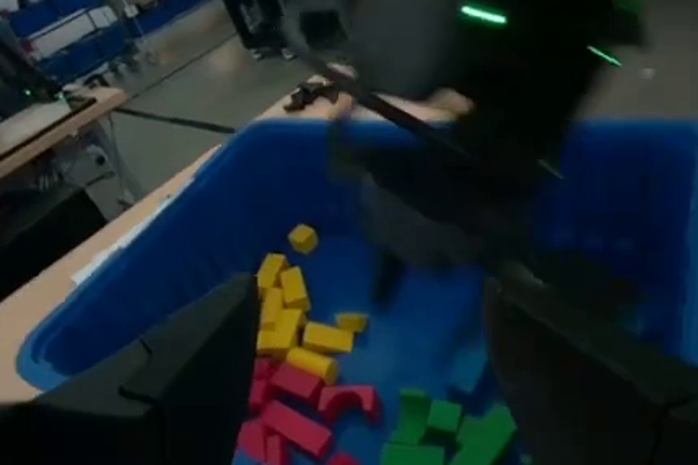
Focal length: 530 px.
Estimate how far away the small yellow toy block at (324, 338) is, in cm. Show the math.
True span: about 5.9 cm
Edge pixels: (305, 334), (351, 344)
Apparent span = sqrt((351 - 305)^2 + (344 - 334)^2) = 47 px
Depth = focal length * true span / apparent span = 530 * 5.9 / 47 = 66.5 cm
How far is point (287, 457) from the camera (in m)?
0.547
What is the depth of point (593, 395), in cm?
7.2
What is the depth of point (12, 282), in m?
1.801
